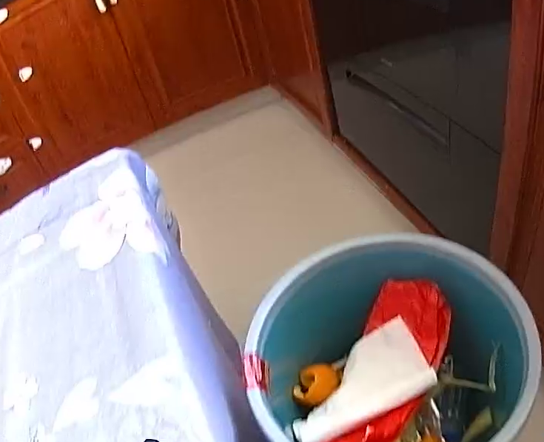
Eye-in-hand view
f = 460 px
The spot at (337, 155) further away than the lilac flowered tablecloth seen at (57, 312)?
yes
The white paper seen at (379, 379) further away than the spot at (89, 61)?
no
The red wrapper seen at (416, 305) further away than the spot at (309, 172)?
no
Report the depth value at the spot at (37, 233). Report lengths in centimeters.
50.0 cm
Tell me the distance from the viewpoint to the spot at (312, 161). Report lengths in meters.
1.302 m
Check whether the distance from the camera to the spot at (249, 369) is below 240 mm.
no
